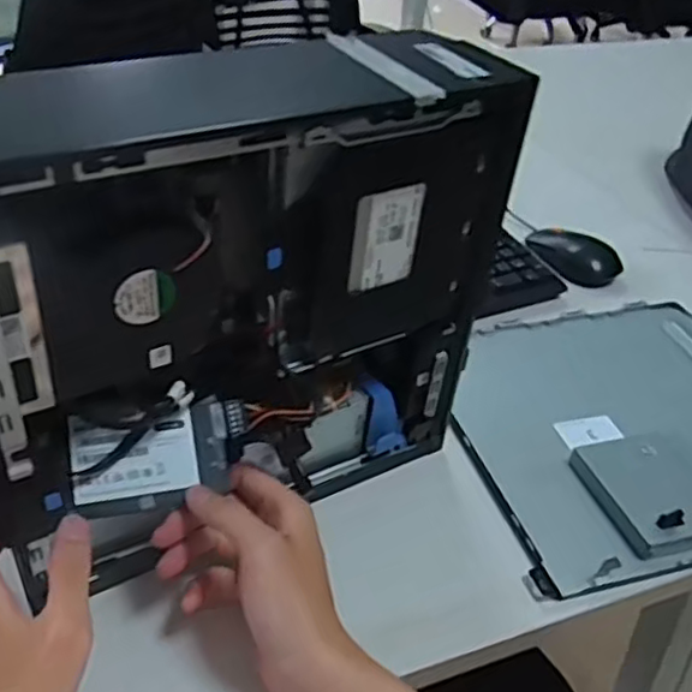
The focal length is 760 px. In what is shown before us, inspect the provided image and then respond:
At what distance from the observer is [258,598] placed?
0.40 meters

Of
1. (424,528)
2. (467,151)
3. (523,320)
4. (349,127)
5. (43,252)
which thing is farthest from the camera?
(523,320)

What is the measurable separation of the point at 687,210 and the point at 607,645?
2.074 feet

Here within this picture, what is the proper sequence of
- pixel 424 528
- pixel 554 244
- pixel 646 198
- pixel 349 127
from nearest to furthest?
pixel 349 127
pixel 424 528
pixel 554 244
pixel 646 198

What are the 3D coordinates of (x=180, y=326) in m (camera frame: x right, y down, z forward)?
(-0.090, -0.011, 0.410)

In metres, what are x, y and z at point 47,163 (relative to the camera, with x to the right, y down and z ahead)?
(-0.122, -0.074, 0.305)

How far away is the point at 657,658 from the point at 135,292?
97.4 cm

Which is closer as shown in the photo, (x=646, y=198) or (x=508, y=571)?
(x=508, y=571)

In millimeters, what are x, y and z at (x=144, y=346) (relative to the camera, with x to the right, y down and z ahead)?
(-107, 0, 403)

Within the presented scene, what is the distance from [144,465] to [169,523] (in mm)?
37

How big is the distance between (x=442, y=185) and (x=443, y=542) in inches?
10.18

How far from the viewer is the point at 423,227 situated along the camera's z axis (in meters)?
0.45

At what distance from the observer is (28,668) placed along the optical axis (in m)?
0.35

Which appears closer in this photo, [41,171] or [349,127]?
[41,171]

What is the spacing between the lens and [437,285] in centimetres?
48.6

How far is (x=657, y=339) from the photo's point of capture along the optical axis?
73.7cm

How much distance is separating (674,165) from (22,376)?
0.91 m

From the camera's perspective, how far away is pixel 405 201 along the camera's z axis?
1.398 ft

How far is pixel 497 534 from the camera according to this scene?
534mm

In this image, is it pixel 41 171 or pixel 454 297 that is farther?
pixel 454 297

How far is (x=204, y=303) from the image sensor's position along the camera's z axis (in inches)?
16.19

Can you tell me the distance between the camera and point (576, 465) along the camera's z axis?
1.927 ft

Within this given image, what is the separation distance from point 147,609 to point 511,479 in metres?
0.38
